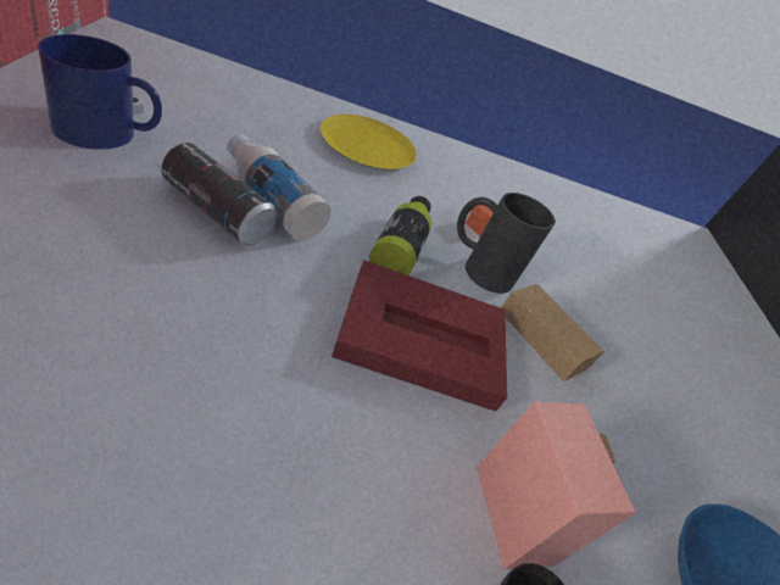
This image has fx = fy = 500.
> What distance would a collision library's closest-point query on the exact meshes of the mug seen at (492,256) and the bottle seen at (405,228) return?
Roughly 32 millimetres.
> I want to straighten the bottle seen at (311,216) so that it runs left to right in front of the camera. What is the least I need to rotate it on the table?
Roughly 48 degrees.
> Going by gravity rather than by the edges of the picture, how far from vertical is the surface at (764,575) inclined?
Roughly 48 degrees.
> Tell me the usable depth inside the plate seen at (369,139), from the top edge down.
Roughly 9 millimetres.
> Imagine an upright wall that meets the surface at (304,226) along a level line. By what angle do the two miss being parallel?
Roughly 0 degrees.
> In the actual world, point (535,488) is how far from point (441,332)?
Roughly 201 millimetres.
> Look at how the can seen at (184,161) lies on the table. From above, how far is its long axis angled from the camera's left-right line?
Roughly 37 degrees.
